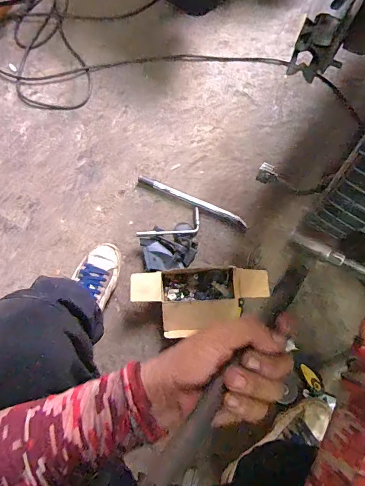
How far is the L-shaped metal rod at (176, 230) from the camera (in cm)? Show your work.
Opposite edges: (136, 236), (199, 210)
Actual span ≈ 17.0 cm
Span in the image = sqrt((199 - 136)^2 + (236 - 210)^2) = 68 px
Focal length ≈ 330 px
Distance from the camera = focal length * actual span / span in the image = 330 * 17.0 / 68 = 82.5 cm
